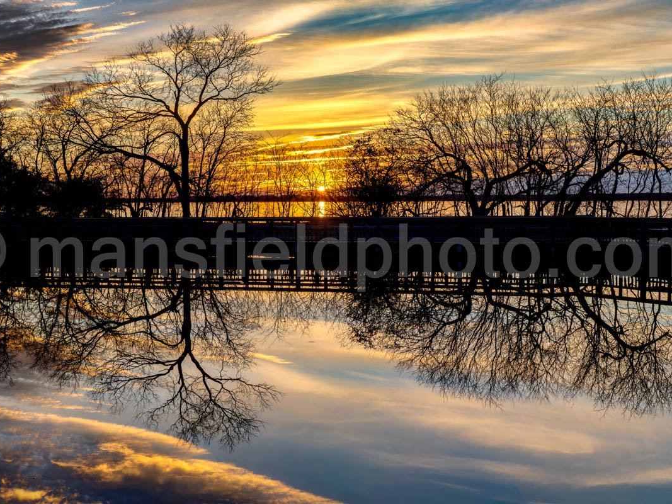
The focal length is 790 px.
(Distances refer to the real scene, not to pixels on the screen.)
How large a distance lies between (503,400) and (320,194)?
97.5 feet

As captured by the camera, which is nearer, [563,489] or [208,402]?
[563,489]

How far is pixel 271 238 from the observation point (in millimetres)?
25997

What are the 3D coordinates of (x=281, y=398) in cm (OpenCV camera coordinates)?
(-55, 146, 786)

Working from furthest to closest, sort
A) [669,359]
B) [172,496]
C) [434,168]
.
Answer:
[434,168], [669,359], [172,496]

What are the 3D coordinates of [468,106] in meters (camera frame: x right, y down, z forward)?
(5.38, -5.91, 31.93)

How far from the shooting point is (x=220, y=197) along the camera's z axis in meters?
42.1

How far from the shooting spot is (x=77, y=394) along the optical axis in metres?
7.94

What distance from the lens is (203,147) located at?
41531 mm

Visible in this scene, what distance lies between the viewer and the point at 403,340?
1093cm

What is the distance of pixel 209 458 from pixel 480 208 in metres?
24.7

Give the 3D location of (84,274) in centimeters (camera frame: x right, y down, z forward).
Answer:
(-649, 59, 2021)

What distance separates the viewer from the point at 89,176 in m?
39.4

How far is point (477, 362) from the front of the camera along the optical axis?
945 cm

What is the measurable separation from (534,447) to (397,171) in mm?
22970

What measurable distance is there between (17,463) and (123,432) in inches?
40.6

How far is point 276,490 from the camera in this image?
5293mm

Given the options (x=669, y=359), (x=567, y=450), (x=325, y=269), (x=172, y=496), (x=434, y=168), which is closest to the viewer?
(x=172, y=496)

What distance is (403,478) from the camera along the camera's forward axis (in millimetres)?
5571

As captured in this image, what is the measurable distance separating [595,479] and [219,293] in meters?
11.5

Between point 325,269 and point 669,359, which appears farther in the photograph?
point 325,269

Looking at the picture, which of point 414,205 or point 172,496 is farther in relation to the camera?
point 414,205

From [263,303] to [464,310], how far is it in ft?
13.5
